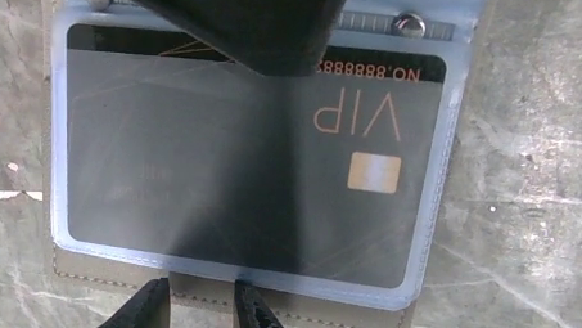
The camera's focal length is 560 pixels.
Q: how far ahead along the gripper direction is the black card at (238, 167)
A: About 14 mm
